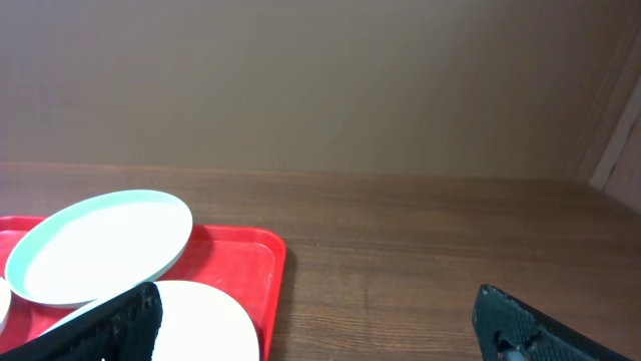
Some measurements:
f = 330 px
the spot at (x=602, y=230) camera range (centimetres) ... 47.9
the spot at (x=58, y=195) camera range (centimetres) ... 51.0
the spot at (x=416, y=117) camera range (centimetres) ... 57.4
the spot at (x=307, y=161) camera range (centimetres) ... 61.7
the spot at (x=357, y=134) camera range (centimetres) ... 59.0
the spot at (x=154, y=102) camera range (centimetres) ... 57.1
